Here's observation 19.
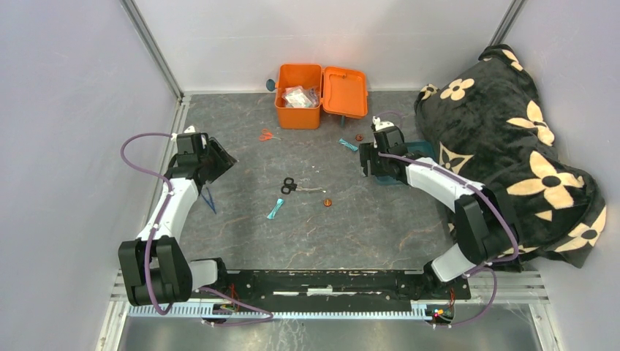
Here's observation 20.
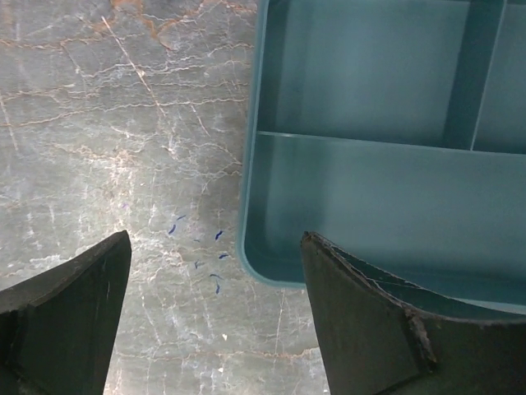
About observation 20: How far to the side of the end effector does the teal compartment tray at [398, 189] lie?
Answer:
Around 10 cm right.
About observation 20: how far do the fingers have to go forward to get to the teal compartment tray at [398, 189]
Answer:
5 cm ahead.
